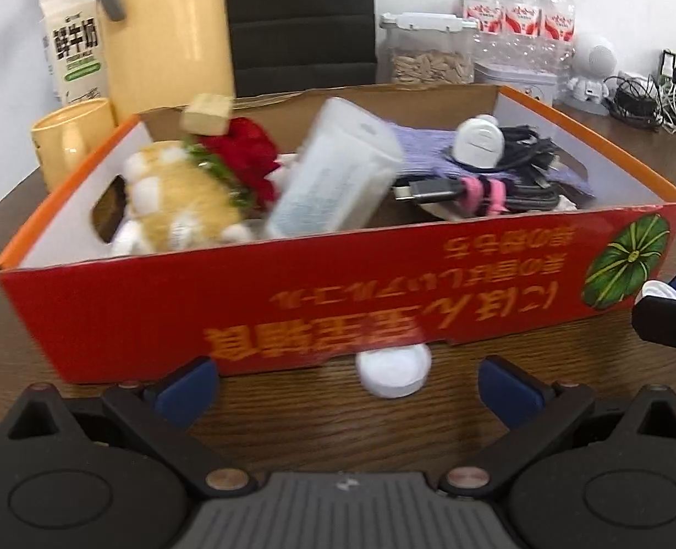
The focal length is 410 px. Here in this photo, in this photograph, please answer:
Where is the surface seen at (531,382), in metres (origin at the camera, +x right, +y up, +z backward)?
(0.054, -0.031, -0.104)

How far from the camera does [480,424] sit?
15.1cm

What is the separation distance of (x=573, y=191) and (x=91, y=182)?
29.0 cm

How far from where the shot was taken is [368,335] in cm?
16.6

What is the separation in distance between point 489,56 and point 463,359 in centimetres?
49.9

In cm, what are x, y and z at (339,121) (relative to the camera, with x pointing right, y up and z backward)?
(0.1, 7.1, -18.1)

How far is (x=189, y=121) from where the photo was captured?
18.1 cm

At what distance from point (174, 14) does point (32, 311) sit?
0.31 metres

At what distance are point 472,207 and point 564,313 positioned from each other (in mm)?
71

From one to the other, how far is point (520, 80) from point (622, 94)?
25.2cm

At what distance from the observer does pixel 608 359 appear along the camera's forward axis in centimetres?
16.8

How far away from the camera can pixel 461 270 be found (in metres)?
0.15

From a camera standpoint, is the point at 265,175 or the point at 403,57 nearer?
the point at 265,175

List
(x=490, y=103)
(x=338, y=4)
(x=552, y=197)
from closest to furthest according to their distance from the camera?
1. (x=552, y=197)
2. (x=490, y=103)
3. (x=338, y=4)

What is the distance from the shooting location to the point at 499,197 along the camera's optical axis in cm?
18.6

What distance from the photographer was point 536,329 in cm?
18.9

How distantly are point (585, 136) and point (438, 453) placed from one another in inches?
8.69

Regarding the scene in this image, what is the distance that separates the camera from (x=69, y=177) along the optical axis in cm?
19.1

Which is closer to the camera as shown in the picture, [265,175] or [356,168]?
[356,168]

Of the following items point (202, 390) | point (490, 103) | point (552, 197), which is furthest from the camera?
point (490, 103)

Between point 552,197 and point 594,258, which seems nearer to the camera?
point 594,258

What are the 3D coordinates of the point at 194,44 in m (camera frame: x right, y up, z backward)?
(-0.141, 0.220, -0.335)

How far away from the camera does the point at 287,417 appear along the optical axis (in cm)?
15.9
